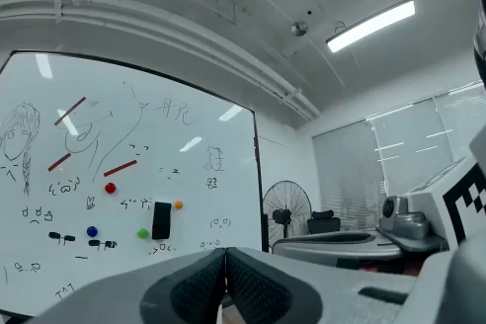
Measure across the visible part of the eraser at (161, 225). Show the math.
True span ~ 11.2 cm
Endpoints: (160, 239), (163, 202)
Span in the image = sqrt((163 - 160)**2 + (239 - 202)**2) = 37 px
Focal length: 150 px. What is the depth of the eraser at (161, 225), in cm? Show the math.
Distance from the camera = focal length * true span / span in the image = 150 * 11.2 / 37 = 45.4 cm
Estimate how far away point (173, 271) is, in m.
0.07
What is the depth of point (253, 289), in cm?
7.5
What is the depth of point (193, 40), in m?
1.20
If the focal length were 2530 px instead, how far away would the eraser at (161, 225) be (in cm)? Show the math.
Distance from the camera = focal length * true span / span in the image = 2530 * 11.2 / 37 = 765.8 cm
